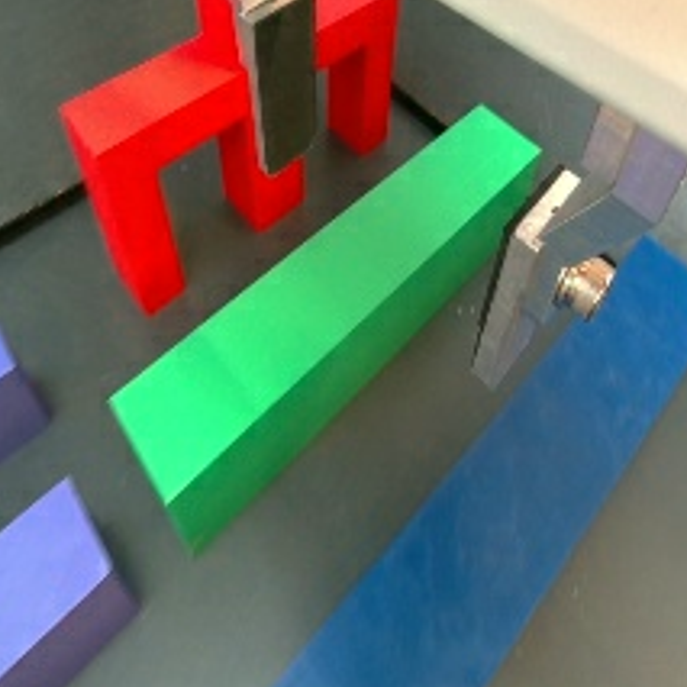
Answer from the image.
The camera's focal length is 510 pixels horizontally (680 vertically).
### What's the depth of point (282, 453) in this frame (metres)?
0.191 metres

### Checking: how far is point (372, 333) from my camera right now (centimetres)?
19.8 centimetres

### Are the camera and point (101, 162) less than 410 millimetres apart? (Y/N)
Y

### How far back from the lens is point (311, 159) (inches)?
11.2 inches

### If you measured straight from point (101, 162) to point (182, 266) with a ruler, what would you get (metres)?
0.069 metres

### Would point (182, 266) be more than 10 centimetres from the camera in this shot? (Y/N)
Y

